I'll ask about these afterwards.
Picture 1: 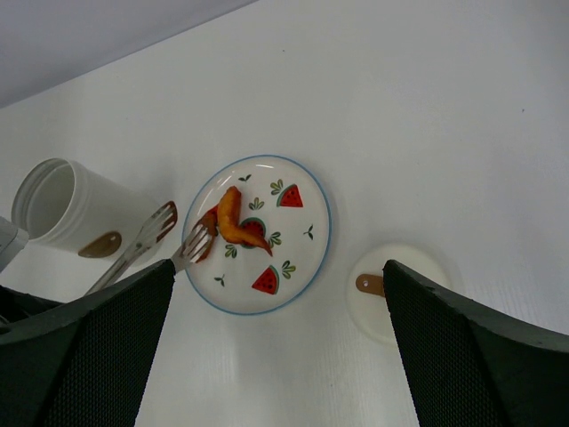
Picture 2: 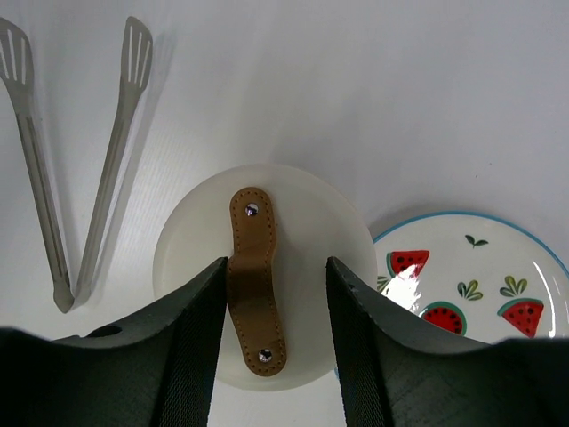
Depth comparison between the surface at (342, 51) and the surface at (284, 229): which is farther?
The surface at (342, 51).

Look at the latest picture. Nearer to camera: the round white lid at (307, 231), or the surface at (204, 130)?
The round white lid at (307, 231).

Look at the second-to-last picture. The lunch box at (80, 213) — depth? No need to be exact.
Roughly 38 cm.

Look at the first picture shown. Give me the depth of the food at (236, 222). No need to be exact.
Roughly 44 cm.

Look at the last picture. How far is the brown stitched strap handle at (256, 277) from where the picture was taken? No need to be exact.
Roughly 14 cm.

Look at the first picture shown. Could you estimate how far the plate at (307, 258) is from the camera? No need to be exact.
Roughly 41 cm.

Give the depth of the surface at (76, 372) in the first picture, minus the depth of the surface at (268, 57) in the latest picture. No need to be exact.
-23 cm.

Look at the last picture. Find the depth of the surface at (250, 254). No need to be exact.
Roughly 14 cm.

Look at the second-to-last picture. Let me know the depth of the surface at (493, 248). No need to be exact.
Roughly 35 cm.

